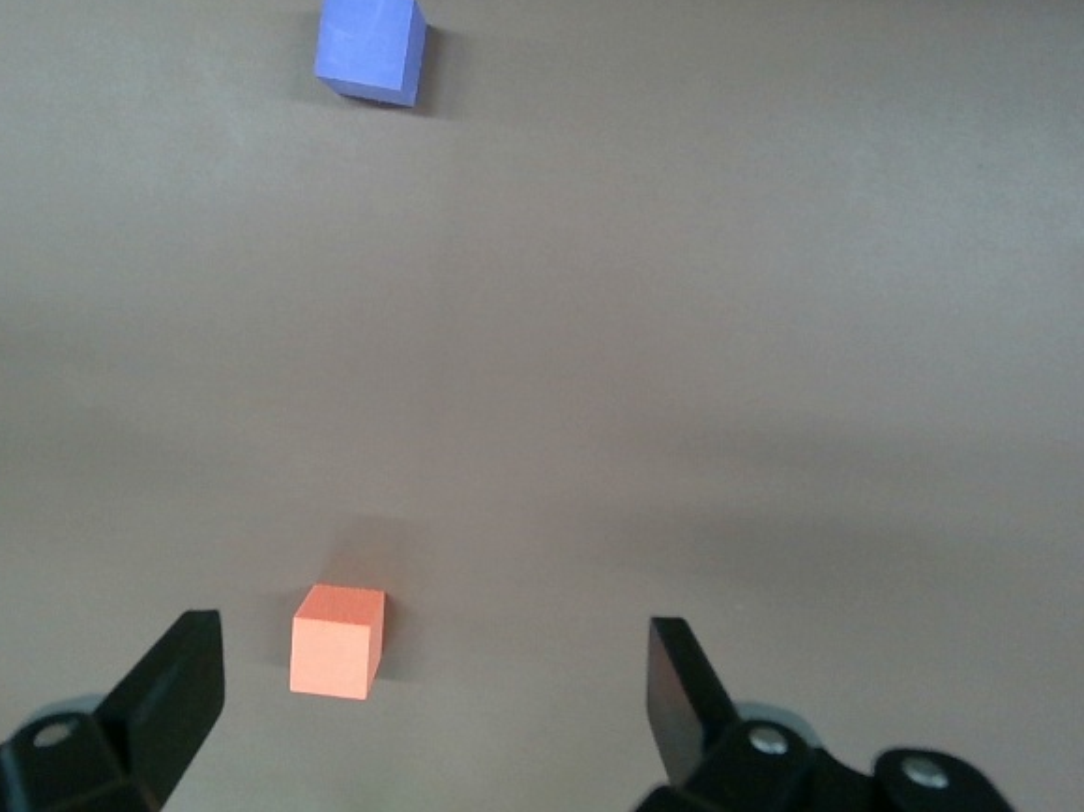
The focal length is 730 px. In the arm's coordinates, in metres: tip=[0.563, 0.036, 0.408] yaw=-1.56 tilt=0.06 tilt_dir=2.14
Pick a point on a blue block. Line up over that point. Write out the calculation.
Blue block: at (369, 27)
Where the gripper would land: (497, 364)
Offset right in the image ≈ -0.079 m
Offset up in the image ≈ 0.235 m
Image right, in the arm's axes = (cos(yaw), sin(yaw)) = (cos(-1.56), sin(-1.56)) = (0.011, -1.000)
Image up, in the arm's axes = (-sin(yaw), cos(yaw)) = (1.000, 0.011)
Move = offset right * image right + offset up * image up = -0.079 * (0.011, -1.000) + 0.235 * (1.000, 0.011) = (0.234, 0.082) m
Goal = tip + move = (0.563, 0.036) + (0.234, 0.082) = (0.797, 0.118) m
Distance to move = sqrt(0.234^2 + 0.082^2) = 0.248 m
Lined up to begin with (within 0.02 m)? 0.248 >= 0.02, so no
